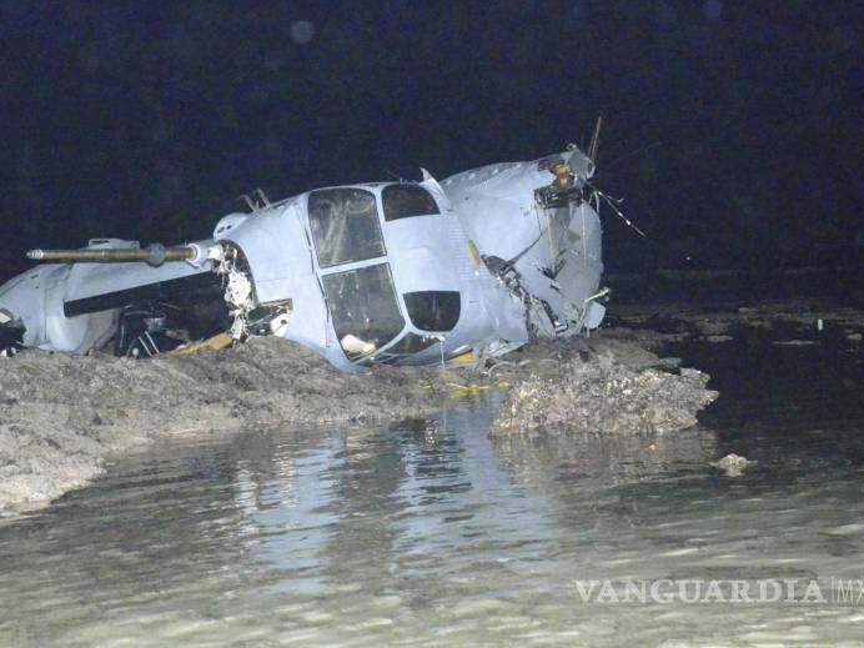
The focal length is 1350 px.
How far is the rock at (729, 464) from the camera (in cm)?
857.8
